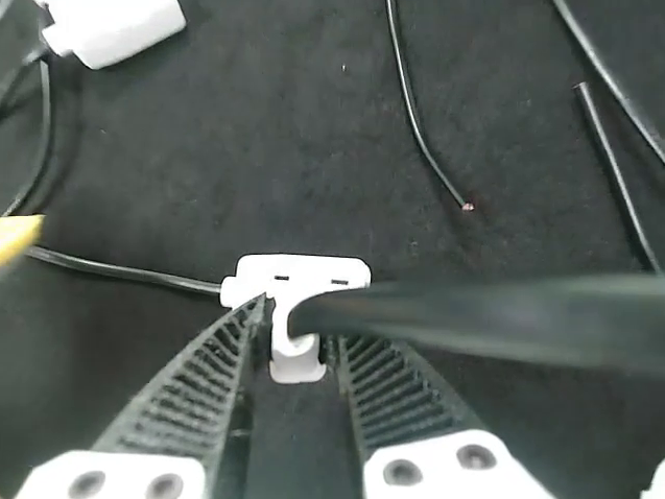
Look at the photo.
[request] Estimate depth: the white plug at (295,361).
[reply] 5 inches
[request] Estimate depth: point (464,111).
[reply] 8 inches
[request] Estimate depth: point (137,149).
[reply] 8 inches
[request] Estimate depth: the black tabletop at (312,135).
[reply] 8 inches
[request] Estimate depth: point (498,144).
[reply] 8 inches
